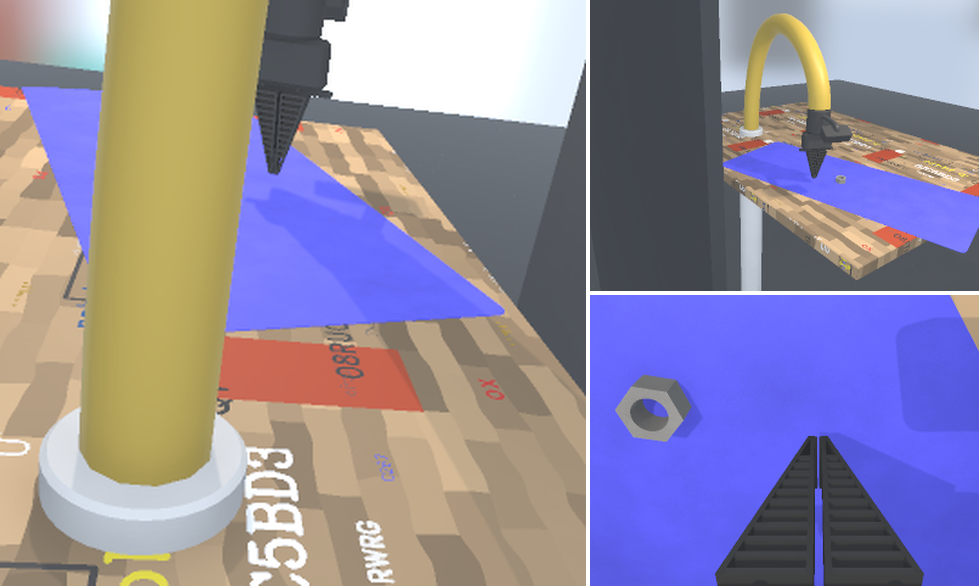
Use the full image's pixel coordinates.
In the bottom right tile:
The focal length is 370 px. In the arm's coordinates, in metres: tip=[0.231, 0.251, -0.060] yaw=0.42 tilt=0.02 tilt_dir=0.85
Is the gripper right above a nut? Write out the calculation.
Nut: at (648, 420)
Going straight down, the gripper lands at: (817, 429)
Offset right in the picture ≈ -0.079 m
Offset up in the picture ≈ 0.010 m
Picture right, in the arm's axes = (cos(yaw), sin(yaw)) = (cos(0.42), sin(0.42)) = (0.913, 0.408)
Picture up, in the arm's axes = (-sin(yaw), cos(yaw)) = (-0.408, 0.913)
Move = offset right × picture right + offset up × picture up = -0.079 × (0.913, 0.408) + 0.010 × (-0.408, 0.913) = (-0.076, -0.023) m
Target = tip + move = (0.231, 0.251) + (-0.076, -0.023) = (0.155, 0.228) m
Length of the move = √((-0.076)² + (-0.023)²) = 0.079 m
Lined up (within 0.02 m)? 0.079 ≥ 0.02, so no
